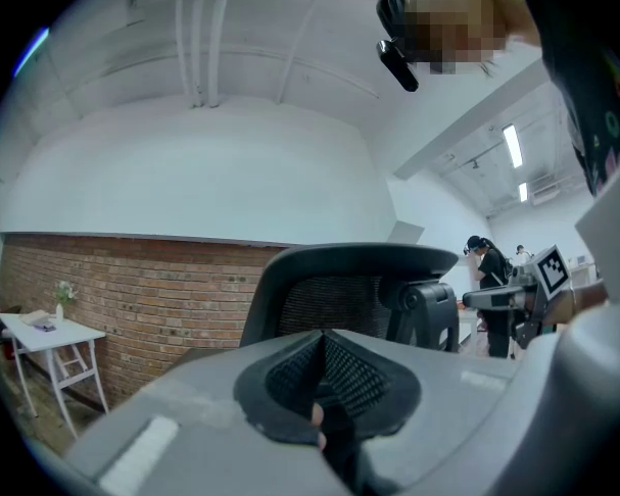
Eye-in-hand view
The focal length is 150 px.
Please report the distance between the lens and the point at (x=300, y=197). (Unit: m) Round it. 1.0m
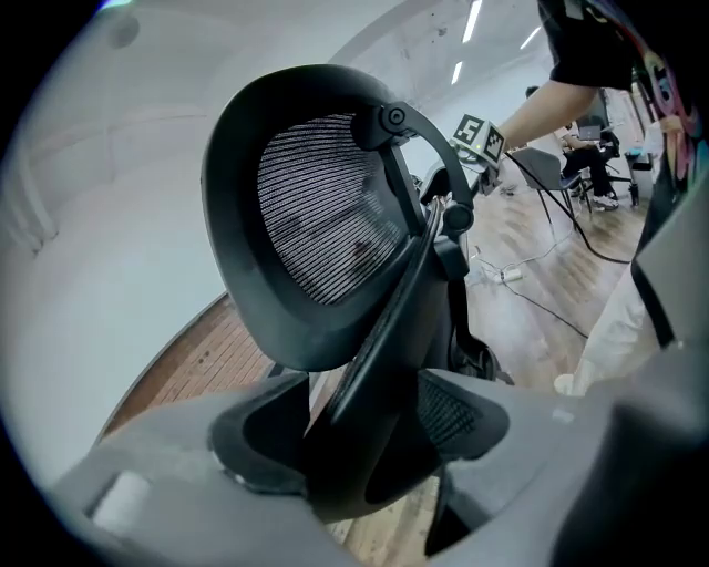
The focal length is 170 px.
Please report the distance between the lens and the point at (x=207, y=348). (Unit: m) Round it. 0.9m
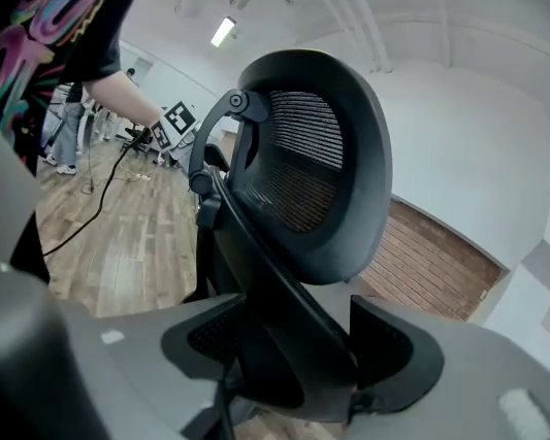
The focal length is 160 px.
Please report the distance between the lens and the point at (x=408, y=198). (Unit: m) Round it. 0.8m
